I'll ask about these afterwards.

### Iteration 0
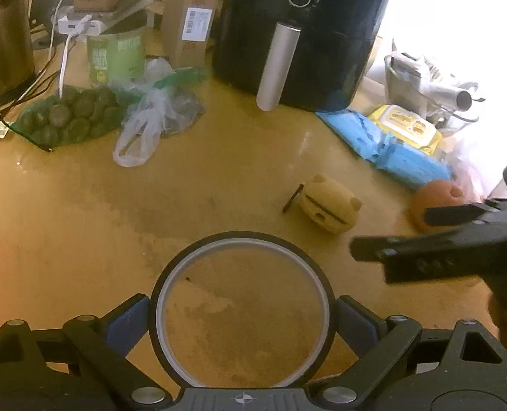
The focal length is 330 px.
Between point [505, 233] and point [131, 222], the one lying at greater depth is point [131, 222].

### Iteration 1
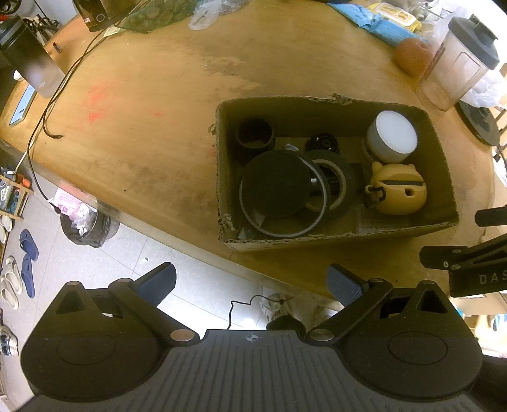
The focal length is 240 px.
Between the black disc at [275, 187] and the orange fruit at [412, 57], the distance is 365 millimetres.
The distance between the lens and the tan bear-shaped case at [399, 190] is 197 millimetres.
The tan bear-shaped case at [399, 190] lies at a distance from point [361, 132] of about 92 millimetres.
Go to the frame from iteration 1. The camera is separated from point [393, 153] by 200 millimetres.
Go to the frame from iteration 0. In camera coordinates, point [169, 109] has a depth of 414 millimetres.
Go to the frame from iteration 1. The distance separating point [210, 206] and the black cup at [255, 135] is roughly 90 millimetres.
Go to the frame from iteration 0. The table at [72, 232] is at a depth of 295 millimetres.
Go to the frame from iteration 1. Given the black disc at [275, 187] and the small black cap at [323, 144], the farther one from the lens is the small black cap.
